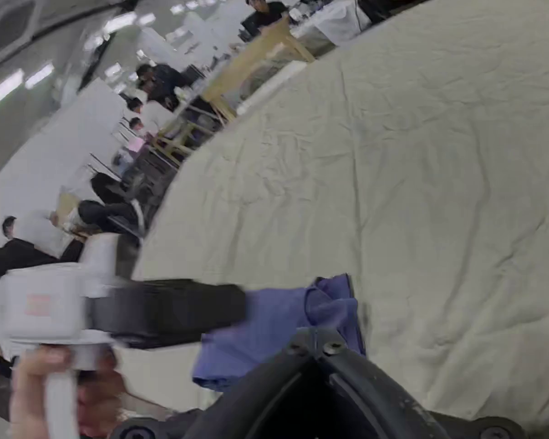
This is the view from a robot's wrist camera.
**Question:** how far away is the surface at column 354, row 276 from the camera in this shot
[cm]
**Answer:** The camera is 30.6 cm from the surface at column 354, row 276.

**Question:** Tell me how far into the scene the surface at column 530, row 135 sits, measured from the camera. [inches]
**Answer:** Close to 8.0 in.

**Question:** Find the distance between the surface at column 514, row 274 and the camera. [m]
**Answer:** Approximately 0.167 m.

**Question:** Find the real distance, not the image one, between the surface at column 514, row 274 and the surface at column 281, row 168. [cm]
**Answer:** I get 49.2 cm.

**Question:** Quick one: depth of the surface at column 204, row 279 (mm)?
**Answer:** Approximately 560 mm.

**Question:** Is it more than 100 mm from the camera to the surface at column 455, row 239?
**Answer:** yes

